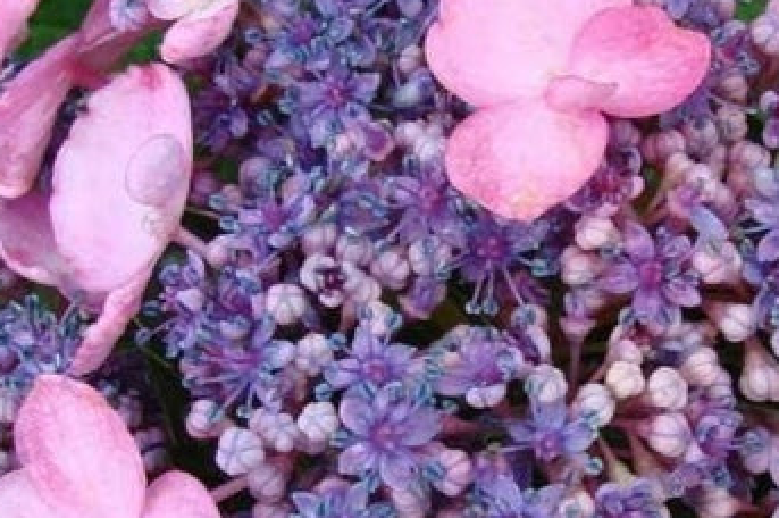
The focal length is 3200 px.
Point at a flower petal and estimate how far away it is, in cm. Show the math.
Position in the image: (523, 157)
Edges: (446, 169), (605, 146)
Span in the image = sqrt((605 - 446)^2 + (169 - 146)^2) = 161 px
True span: about 1.4 cm
Distance = focal length * true span / span in the image = 3200 * 1.4 / 161 = 27.8 cm
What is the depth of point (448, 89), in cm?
29.3
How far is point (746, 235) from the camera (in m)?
0.29
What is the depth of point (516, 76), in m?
0.29
